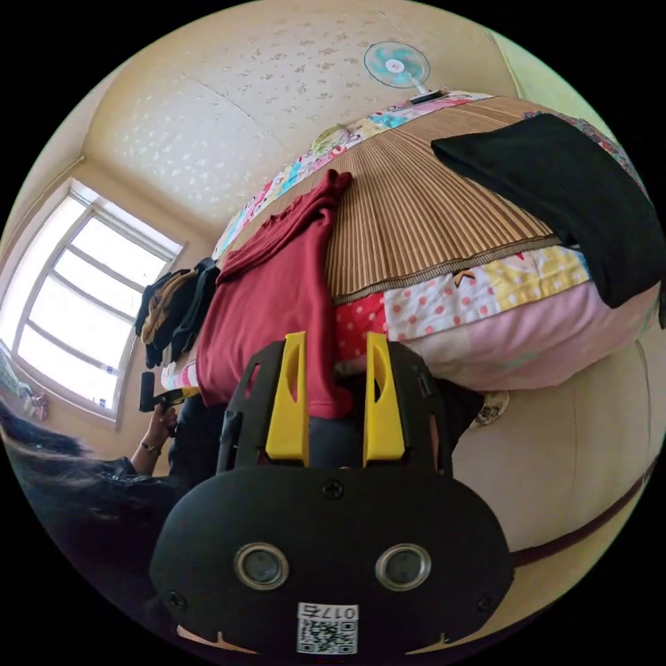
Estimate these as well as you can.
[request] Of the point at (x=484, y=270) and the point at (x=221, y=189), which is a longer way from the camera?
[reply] The point at (x=221, y=189)
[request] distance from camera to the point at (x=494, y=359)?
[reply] 16.9 cm
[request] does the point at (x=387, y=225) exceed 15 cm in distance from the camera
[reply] Yes
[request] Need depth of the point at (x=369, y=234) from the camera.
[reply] 28.7 cm
